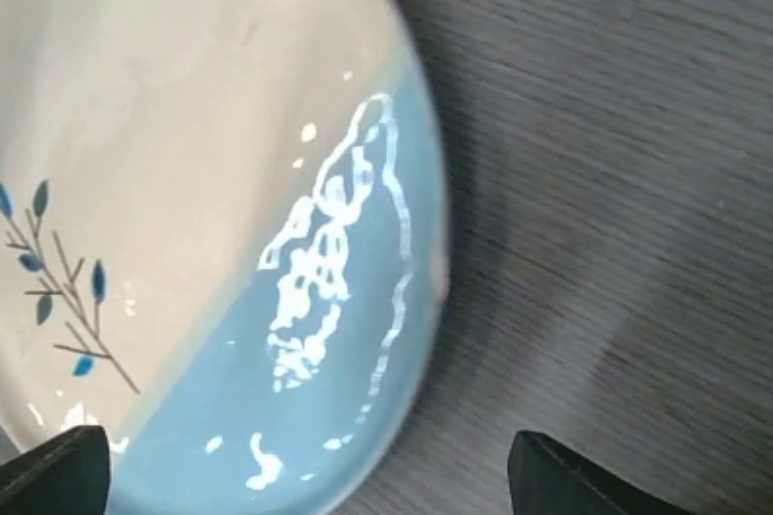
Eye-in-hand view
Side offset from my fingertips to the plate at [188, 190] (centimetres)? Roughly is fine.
4cm to the left
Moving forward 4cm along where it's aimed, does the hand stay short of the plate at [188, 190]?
yep
